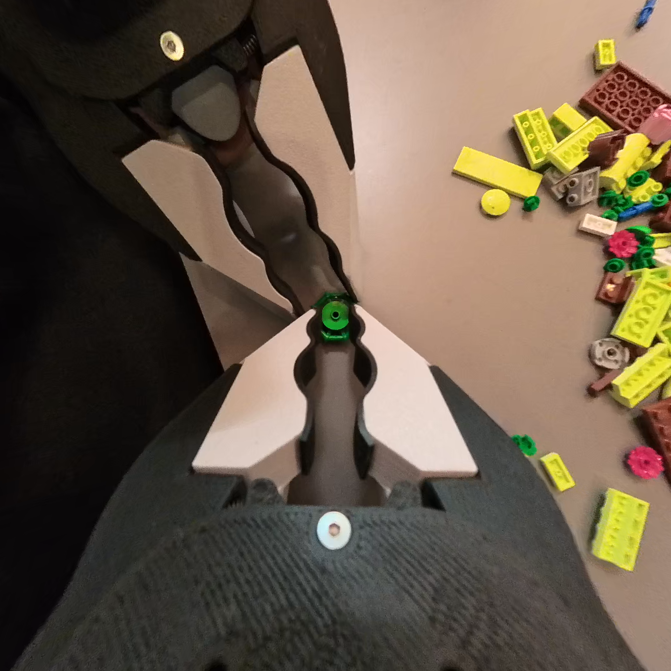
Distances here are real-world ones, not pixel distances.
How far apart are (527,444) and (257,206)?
0.198 meters

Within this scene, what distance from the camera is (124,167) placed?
9.6 cm

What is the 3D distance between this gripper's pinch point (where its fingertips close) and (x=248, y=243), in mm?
55

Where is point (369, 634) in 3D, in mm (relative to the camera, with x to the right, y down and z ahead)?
(5, 42, 39)

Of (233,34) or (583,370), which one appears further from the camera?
(583,370)

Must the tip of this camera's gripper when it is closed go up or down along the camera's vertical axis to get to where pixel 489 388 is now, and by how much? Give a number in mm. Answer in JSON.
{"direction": "down", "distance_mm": 43}

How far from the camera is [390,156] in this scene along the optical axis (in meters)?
0.173

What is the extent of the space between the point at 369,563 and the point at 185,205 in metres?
0.122

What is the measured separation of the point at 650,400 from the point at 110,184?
26.0cm

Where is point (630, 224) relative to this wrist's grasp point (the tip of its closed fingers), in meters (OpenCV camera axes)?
(0.166, -0.048, 0.005)

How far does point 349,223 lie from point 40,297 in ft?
0.506

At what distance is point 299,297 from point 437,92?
0.155 meters

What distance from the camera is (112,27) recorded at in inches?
3.03

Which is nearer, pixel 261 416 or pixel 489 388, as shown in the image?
pixel 261 416

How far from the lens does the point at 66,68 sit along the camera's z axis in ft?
0.259

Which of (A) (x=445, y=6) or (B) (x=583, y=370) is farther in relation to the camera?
(A) (x=445, y=6)

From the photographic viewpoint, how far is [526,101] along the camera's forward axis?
0.171 meters

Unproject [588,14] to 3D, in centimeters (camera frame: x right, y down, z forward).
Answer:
(15.8, -20.0, 17.6)

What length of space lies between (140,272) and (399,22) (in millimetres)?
230

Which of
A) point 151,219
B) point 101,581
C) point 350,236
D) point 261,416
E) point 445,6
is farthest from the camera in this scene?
point 445,6

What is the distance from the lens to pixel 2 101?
141 millimetres

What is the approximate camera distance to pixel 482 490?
2.35 inches

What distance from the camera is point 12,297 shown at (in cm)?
12.7

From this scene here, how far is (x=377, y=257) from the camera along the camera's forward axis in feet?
0.544

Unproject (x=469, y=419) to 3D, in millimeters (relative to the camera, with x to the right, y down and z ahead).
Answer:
(36, 23, 75)

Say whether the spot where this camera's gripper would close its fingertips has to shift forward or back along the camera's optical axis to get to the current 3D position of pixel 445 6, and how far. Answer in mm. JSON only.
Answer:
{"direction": "forward", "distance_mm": 30}

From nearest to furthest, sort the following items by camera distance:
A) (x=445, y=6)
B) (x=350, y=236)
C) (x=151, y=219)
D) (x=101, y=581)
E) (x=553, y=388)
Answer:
(x=101, y=581)
(x=151, y=219)
(x=350, y=236)
(x=553, y=388)
(x=445, y=6)
